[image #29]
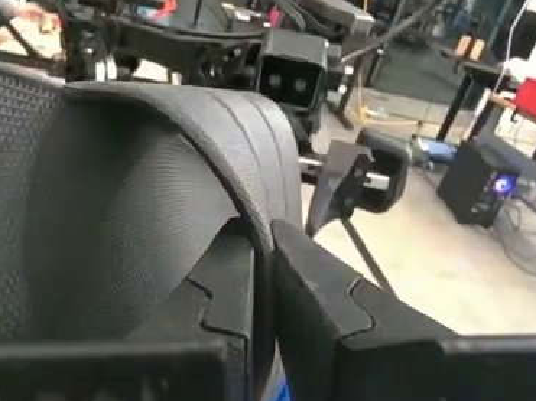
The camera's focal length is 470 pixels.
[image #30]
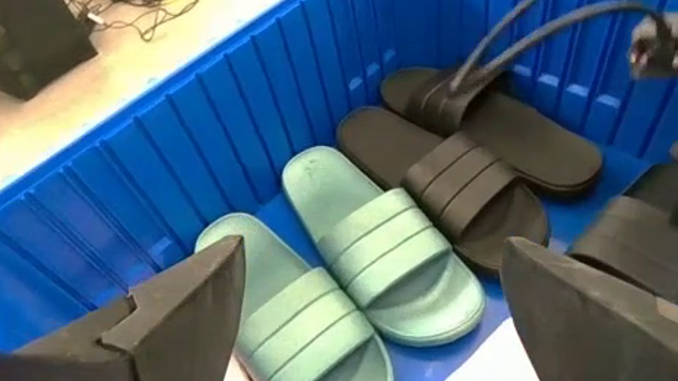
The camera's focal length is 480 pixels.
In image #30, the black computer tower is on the left.
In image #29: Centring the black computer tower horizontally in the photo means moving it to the left.
